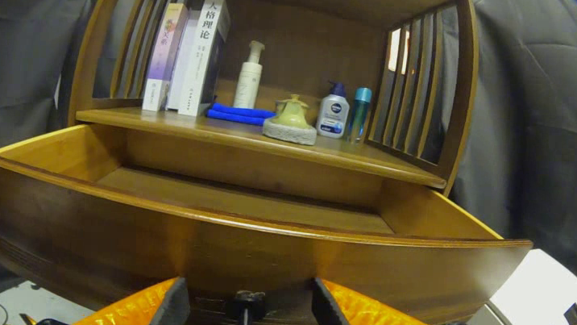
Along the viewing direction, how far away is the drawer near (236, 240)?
119 millimeters

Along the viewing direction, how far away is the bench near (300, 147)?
311 millimeters

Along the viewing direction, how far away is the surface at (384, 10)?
487 millimeters

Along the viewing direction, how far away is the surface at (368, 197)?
501 millimeters

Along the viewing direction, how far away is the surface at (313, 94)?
635 millimeters

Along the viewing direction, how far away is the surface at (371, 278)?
134 millimeters

